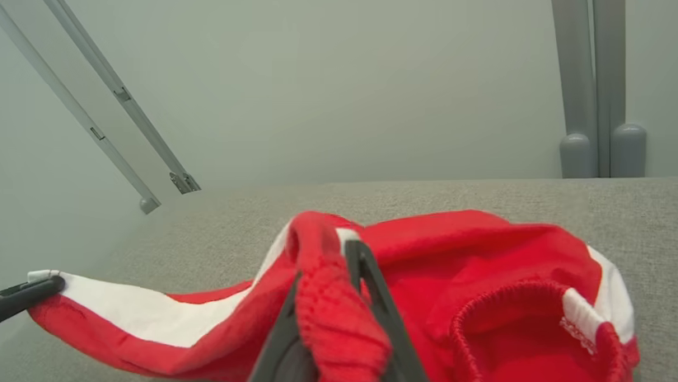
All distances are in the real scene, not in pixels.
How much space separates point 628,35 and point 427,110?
0.836 feet

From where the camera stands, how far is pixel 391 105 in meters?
0.64

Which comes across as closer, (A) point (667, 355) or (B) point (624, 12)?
(A) point (667, 355)

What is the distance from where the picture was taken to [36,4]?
0.82 meters

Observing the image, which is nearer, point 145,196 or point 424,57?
point 424,57

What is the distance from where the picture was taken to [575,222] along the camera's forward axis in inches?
10.50

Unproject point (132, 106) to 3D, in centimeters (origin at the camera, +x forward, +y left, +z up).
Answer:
(94.5, 48.8, 20.0)

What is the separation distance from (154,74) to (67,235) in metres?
0.39

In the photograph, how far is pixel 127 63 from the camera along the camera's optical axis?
0.87 metres

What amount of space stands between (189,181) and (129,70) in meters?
0.30

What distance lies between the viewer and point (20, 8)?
0.79 meters

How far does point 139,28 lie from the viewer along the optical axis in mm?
779

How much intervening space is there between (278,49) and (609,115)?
19.04 inches

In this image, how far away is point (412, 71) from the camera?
1.951 feet

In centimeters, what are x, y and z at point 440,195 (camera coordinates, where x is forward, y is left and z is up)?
(35.0, -8.7, -0.4)

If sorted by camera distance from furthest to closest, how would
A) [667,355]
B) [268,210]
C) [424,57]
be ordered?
[424,57]
[268,210]
[667,355]

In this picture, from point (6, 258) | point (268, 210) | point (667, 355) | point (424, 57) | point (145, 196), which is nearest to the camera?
point (667, 355)

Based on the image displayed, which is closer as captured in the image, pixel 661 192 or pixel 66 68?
pixel 661 192

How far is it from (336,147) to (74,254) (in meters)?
0.62

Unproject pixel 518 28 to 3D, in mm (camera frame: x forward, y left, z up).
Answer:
(501, -214, 193)

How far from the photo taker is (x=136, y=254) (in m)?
0.49

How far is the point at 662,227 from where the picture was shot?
240mm

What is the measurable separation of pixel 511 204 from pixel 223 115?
2.177 feet
